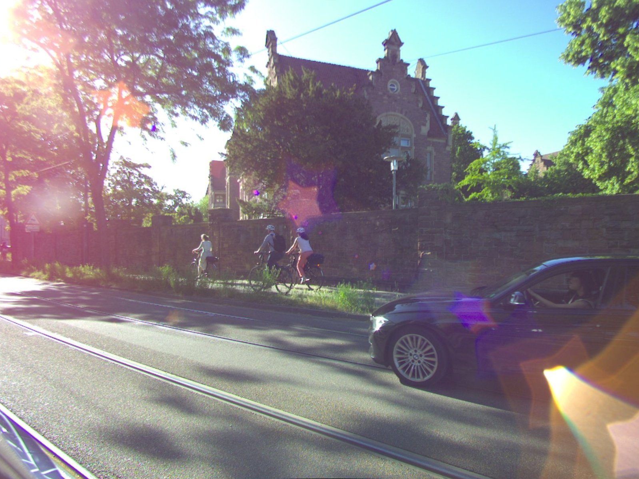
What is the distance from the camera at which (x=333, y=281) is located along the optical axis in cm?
1245

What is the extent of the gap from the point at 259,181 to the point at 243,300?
10.9m

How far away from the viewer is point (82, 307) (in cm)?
1060

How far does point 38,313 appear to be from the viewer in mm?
9628

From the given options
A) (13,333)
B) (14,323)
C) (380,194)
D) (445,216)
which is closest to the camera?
(13,333)

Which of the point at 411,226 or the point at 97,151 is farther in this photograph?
the point at 97,151

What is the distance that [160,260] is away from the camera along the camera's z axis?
19.5 m

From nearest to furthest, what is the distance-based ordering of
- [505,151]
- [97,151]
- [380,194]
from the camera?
[97,151] < [380,194] < [505,151]

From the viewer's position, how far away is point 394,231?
1113 centimetres

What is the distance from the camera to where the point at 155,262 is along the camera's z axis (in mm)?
19622

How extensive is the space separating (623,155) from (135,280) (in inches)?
695

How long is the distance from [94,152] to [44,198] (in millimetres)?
27636

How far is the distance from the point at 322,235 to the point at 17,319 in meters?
7.95

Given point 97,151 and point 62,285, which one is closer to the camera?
point 97,151

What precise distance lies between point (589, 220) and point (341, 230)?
6.55 meters

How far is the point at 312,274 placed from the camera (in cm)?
1148

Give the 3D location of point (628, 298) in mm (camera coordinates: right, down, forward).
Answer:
(3554, 656, 4452)

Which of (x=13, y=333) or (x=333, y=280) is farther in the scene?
(x=333, y=280)

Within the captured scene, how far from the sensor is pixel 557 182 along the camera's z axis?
226ft

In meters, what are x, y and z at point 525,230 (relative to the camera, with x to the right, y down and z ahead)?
(4.71, -0.21, 8.93)

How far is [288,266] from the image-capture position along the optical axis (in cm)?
1118

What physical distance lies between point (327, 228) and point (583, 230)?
7.00 m

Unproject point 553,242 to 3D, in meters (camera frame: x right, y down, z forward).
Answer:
(5.15, 0.07, 8.58)
